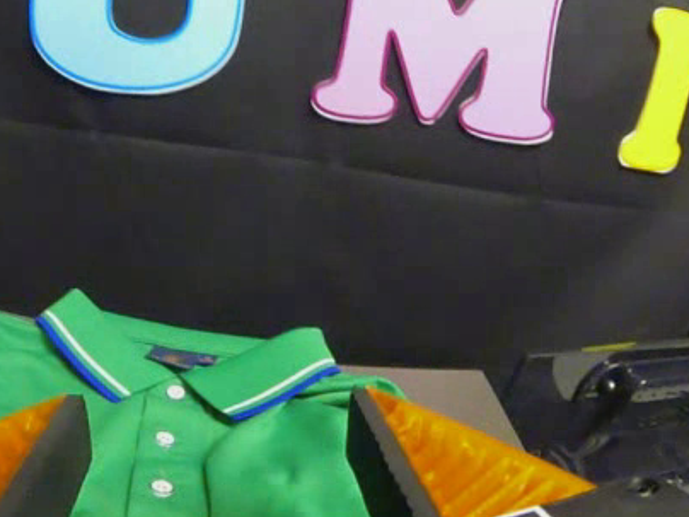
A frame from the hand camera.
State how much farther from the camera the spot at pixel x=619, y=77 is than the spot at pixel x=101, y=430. around 55.5 centimeters
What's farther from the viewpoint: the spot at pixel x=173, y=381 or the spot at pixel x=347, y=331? the spot at pixel x=347, y=331
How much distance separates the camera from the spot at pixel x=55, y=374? around 29.1 centimeters
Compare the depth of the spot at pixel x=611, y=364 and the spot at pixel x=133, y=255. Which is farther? the spot at pixel x=133, y=255
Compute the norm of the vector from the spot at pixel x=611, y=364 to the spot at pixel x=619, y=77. around 59.9 centimeters
